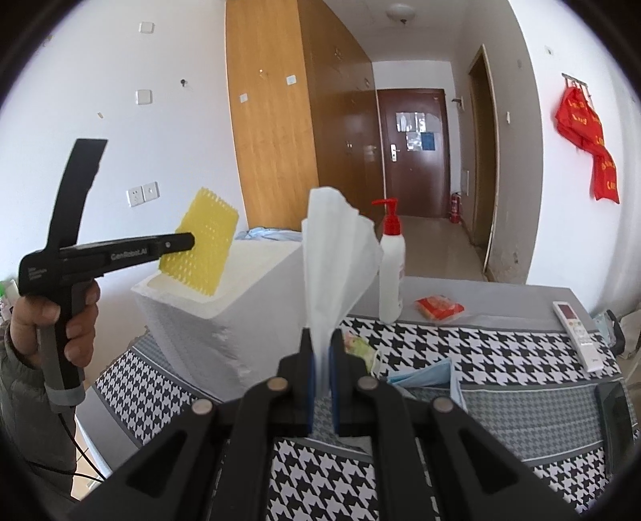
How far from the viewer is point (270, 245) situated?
0.325 meters

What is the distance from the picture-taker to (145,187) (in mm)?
923

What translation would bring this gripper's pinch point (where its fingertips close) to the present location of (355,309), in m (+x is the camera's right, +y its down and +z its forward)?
(0.061, 0.031, 0.310)

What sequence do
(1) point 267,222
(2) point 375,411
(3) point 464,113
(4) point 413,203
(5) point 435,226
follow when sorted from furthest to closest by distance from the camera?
(4) point 413,203, (5) point 435,226, (3) point 464,113, (1) point 267,222, (2) point 375,411

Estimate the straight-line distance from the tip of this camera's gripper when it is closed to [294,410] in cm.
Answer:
6.0

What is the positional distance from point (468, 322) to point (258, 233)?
146.7 centimetres

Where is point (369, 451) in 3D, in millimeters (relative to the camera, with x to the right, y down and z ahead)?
(51, 188, 204)

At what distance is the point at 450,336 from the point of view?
0.339 meters

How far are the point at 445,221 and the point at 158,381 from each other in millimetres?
3768

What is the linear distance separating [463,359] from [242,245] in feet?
1.193

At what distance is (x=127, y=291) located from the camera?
2.951ft

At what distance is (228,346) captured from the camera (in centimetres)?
19.9

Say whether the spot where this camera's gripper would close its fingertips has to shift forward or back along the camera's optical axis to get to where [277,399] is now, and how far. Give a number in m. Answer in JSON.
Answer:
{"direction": "back", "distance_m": 0.057}

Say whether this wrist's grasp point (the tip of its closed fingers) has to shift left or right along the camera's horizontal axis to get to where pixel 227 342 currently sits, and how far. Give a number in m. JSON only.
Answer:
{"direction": "left", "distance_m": 0.083}

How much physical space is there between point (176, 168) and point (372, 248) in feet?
4.417

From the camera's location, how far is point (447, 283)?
1.556 ft

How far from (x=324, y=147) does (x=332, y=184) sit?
0.270 metres

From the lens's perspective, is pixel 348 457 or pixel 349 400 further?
pixel 348 457

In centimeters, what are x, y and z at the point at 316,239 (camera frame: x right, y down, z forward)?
(-0.2, -1.7, 12.6)

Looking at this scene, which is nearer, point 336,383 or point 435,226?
point 336,383

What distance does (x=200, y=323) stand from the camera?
190mm

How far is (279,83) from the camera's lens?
1139 mm

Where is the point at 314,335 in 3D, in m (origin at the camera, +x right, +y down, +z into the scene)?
(-0.003, 0.028, 0.107)

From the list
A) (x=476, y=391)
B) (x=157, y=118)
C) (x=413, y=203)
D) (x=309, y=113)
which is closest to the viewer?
(x=476, y=391)

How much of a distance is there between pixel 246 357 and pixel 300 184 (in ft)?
4.442

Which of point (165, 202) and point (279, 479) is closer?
point (279, 479)

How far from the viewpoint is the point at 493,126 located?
1.708 meters
